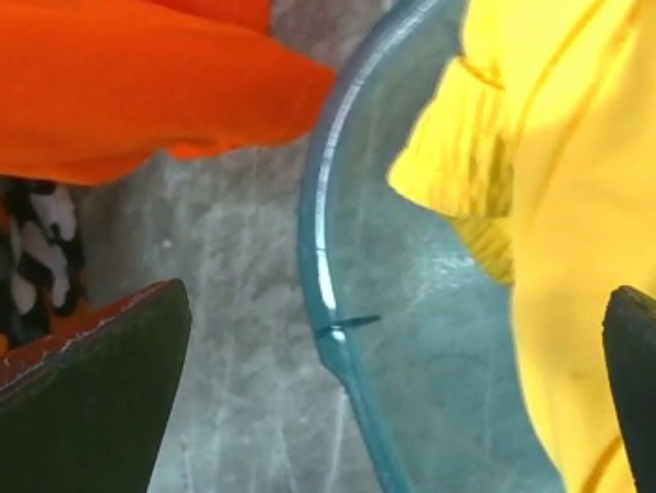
The spot at pixel (39, 199) has a depth from the camera of 49 cm.
Of the spot at pixel (291, 50) and the spot at pixel (304, 219), the one in front from the camera's view is the spot at pixel (304, 219).
The z-distance from the camera to the spot at pixel (330, 25) is 35 cm.
Depth-wise, of the spot at pixel (76, 188) and the spot at pixel (149, 52), the nearer is the spot at pixel (149, 52).
The Euclidean distance from the spot at pixel (638, 151) to the spot at pixel (304, 219) measures 12 cm.
A string stretched from the spot at pixel (149, 52) to the spot at pixel (76, 188) would measure 21 cm.
The spot at pixel (330, 25) and the spot at pixel (291, 50) are 3 cm apart.
